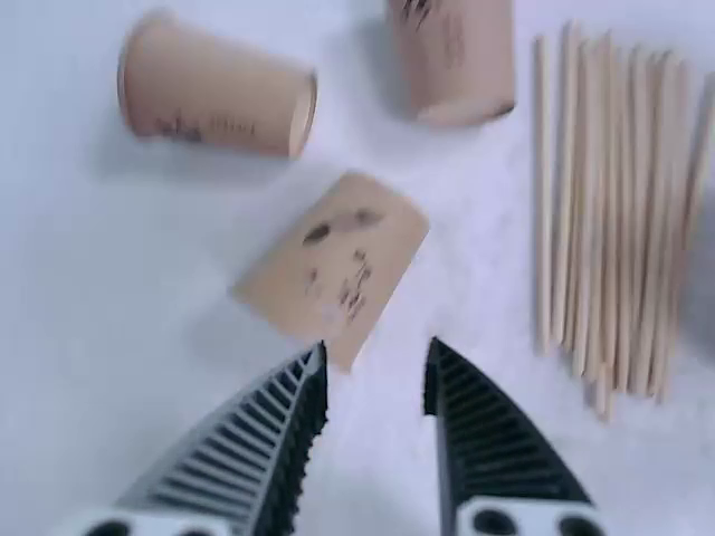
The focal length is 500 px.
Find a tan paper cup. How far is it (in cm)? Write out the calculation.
Position in the image: (190, 84)
Edge pixels: (118, 68), (315, 96)
Size in pixels = sqrt((315 - 118)^2 + (96 - 68)^2) = 199 px
Real size: about 10.3 cm
Depth = focal length * real size / size in pixels = 500 * 10.3 / 199 = 25.9 cm
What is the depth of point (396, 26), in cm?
25.8
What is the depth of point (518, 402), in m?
0.261
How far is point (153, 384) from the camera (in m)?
0.288
